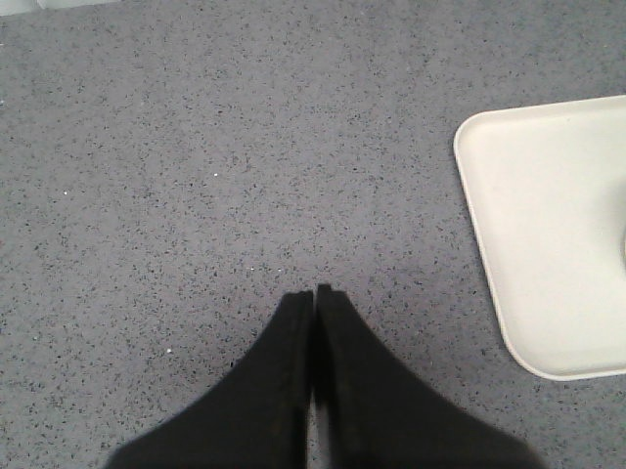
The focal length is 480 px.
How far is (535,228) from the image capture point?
38.2cm

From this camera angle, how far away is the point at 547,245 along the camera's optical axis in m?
0.38

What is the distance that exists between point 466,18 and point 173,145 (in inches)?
12.30

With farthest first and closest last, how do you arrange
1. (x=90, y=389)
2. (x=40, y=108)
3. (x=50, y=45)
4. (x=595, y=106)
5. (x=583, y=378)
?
(x=50, y=45)
(x=40, y=108)
(x=595, y=106)
(x=90, y=389)
(x=583, y=378)

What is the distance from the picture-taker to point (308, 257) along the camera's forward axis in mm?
386

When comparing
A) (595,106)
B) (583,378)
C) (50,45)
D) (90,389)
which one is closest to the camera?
(583,378)

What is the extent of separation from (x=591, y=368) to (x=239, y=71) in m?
0.39

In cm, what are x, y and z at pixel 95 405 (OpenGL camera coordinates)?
(-15.7, -13.9, -34.9)

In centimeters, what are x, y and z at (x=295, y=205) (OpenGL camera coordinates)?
(-1.5, 0.6, -40.6)

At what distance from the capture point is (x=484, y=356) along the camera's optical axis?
34.5 cm

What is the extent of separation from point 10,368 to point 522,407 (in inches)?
14.66

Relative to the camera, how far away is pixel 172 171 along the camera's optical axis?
42.8cm

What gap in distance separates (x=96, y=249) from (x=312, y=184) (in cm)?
18.8

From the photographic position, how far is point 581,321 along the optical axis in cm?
35.0

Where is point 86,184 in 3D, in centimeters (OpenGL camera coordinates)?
(-20.1, 2.5, -42.8)

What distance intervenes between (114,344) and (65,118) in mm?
228

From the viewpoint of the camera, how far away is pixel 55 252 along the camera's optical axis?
1.317 ft

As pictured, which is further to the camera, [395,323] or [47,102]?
[47,102]

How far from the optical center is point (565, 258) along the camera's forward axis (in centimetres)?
37.0

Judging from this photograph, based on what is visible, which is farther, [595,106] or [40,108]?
[40,108]

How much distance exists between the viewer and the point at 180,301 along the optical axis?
1.237 feet

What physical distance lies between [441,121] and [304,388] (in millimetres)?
381

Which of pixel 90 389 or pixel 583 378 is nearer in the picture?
pixel 583 378
